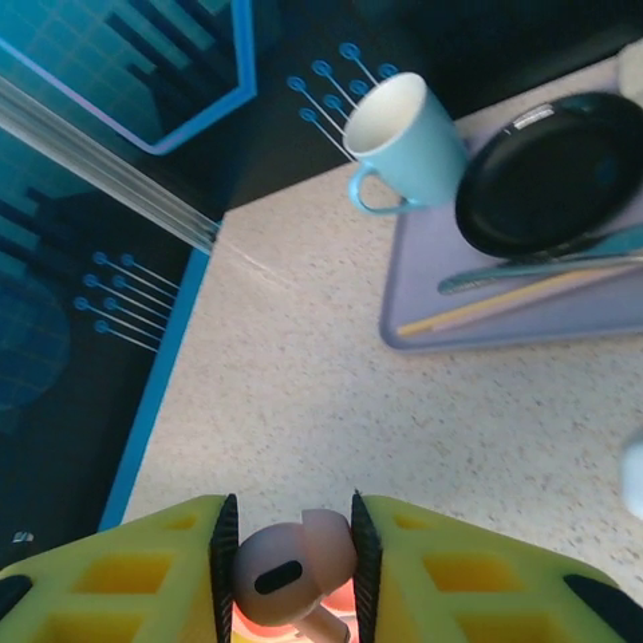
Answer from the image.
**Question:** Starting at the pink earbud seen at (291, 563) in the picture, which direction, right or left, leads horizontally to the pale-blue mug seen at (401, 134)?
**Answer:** Right

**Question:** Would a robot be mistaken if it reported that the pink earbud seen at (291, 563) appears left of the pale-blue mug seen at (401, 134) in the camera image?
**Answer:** No

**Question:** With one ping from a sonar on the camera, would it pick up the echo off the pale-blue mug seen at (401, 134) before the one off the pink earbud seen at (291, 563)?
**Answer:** No

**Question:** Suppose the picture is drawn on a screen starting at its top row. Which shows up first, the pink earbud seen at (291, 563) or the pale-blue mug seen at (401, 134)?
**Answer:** The pale-blue mug

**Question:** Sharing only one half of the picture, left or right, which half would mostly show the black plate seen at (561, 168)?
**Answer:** Right

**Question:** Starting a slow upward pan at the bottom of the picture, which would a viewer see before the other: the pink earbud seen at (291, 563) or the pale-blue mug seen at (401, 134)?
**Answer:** The pink earbud

